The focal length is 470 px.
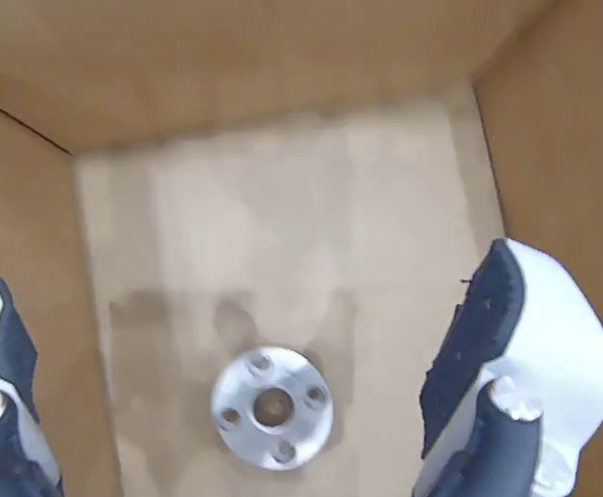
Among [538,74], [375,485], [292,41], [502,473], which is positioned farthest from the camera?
[375,485]

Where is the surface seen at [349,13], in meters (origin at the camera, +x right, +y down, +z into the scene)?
(0.015, -0.077, 0.153)

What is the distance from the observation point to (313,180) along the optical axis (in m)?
0.24

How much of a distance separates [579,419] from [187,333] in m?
0.19

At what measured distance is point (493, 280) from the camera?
10.0 cm

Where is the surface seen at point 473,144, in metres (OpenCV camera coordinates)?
(0.086, -0.053, 0.242)

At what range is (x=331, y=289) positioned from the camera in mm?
236

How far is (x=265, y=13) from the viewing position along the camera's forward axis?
143mm

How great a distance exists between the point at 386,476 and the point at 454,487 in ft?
0.59

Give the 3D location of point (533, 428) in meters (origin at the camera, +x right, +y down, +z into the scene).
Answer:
(0.037, 0.029, 0.075)

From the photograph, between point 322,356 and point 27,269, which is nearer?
point 27,269

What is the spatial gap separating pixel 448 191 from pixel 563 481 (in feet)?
0.58

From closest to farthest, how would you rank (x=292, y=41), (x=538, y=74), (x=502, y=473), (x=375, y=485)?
(x=502, y=473) → (x=292, y=41) → (x=538, y=74) → (x=375, y=485)

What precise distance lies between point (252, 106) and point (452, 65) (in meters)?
0.09

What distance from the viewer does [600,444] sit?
0.20 meters

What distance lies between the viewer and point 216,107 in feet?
0.68

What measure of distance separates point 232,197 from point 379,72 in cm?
9.3

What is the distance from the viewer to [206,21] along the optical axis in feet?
0.46

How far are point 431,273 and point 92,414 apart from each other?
0.589 feet

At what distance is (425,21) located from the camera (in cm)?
16.6

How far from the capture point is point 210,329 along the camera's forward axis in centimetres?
23.4

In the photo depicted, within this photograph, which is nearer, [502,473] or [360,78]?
[502,473]

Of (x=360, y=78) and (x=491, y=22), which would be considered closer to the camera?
(x=491, y=22)
